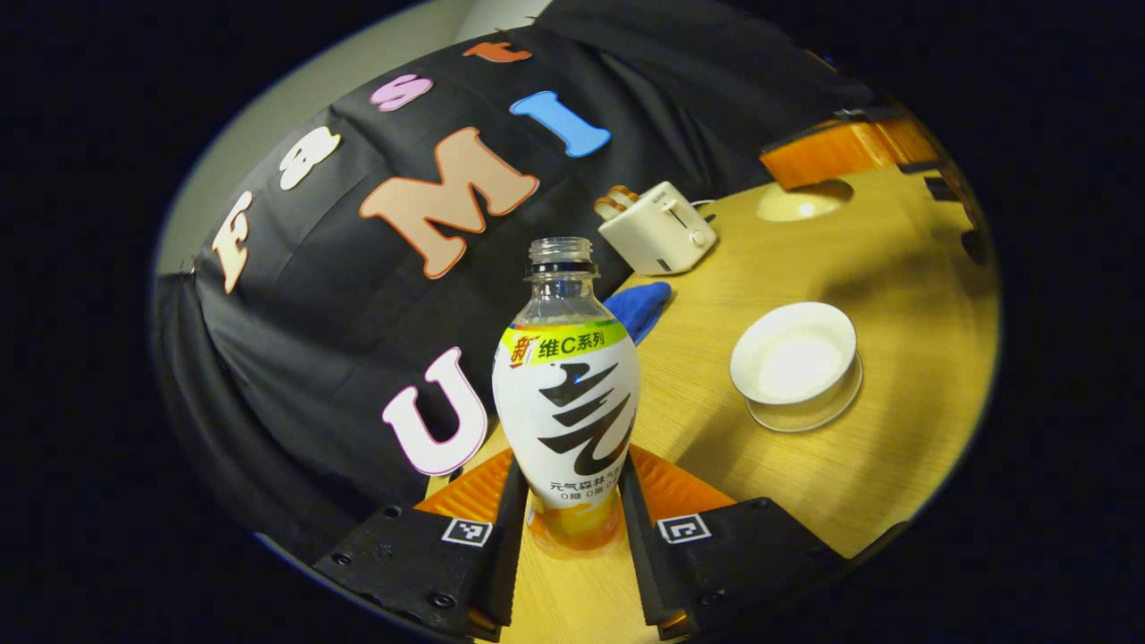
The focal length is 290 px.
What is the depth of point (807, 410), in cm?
12.2
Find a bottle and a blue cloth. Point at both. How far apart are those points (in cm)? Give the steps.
Bottle: at (566, 368), depth: about 8.8 cm
Blue cloth: at (633, 302), depth: about 43.5 cm
Offset across the image: about 11.3 cm
Depth offset = 43.5 - 8.8 = 34.7 cm
Straight-line distance = sqrt(offset across the image^2 + depth offset^2) = sqrt(11.3^2 + 34.7^2) = 36.5 cm
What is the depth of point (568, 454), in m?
0.092
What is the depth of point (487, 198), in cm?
62.9
